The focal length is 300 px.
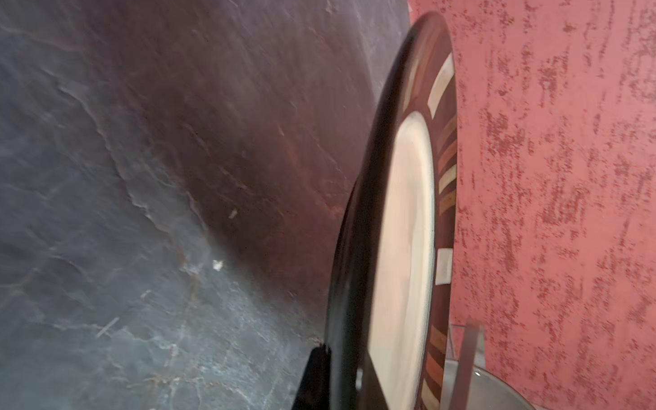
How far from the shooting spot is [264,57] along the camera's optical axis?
0.636 feet

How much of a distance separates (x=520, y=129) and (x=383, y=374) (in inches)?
16.77

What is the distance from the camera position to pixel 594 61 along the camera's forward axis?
353mm

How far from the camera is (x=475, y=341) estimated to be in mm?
305

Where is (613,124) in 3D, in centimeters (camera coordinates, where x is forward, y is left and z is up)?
(37.7, -37.3, 9.9)

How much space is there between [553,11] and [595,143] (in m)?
0.177

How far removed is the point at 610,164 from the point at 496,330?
455 millimetres

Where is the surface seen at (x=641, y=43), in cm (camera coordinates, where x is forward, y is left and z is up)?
(32.4, -35.7, 17.1)

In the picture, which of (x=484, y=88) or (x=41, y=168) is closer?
(x=41, y=168)

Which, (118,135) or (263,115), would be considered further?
(263,115)

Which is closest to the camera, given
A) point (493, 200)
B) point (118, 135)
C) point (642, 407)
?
point (118, 135)

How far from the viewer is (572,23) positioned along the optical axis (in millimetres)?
344

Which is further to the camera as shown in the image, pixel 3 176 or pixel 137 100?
pixel 137 100

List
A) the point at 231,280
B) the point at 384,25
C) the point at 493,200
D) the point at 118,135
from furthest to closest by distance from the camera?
1. the point at 493,200
2. the point at 384,25
3. the point at 231,280
4. the point at 118,135

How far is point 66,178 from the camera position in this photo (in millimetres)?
122

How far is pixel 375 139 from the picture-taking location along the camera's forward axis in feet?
0.244

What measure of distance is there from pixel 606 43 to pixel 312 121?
37.3 centimetres

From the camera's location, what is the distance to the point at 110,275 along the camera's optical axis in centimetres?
13.7

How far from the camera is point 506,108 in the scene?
434 mm

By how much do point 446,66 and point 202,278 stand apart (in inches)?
6.63

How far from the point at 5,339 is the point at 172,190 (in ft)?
0.246

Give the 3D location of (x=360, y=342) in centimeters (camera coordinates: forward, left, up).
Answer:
(6.8, -0.7, -2.8)

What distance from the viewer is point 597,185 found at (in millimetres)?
429
